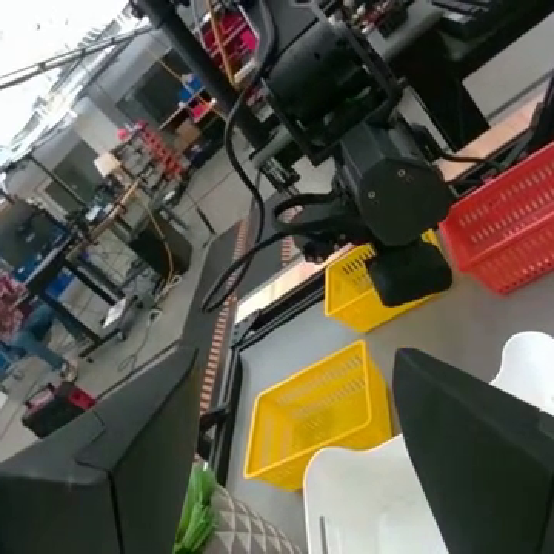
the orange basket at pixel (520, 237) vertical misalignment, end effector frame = 2.4 in down
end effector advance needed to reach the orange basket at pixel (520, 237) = 13.7 in
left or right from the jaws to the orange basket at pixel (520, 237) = right
